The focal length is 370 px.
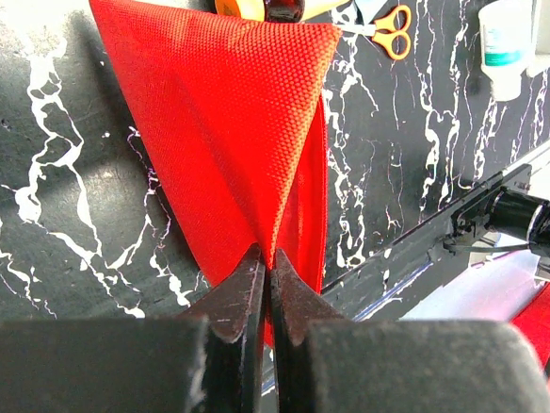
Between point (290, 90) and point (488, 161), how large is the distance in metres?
0.489

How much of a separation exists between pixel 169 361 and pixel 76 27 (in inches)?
8.40

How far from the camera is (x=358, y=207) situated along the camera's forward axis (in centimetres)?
36.8

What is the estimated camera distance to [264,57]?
10.2cm

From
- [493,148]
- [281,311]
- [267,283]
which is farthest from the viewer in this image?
[493,148]

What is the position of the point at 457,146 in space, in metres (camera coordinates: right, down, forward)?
(0.218, -0.071, 0.441)

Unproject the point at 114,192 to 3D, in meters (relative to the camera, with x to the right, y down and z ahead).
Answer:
(-0.099, -0.008, 0.227)

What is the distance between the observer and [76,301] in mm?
234

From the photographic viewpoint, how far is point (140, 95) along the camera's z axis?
0.157 m

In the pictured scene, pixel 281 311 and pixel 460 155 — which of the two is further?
pixel 460 155

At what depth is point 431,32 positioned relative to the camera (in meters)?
0.351

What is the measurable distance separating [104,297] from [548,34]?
548 millimetres

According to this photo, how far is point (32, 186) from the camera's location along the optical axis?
200 millimetres

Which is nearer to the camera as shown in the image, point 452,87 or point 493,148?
point 452,87

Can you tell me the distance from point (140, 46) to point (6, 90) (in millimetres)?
93

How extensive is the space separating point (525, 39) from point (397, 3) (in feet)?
0.522

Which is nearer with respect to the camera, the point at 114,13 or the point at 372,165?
the point at 114,13

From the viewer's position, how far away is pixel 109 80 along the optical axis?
0.678 ft

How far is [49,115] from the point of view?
19.5 centimetres

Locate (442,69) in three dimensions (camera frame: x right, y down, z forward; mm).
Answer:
(172, -141, 379)

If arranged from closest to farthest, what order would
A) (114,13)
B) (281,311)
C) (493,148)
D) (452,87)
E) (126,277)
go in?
(281,311) → (114,13) → (126,277) → (452,87) → (493,148)

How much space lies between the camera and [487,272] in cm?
61.6

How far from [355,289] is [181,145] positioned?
12.23 inches
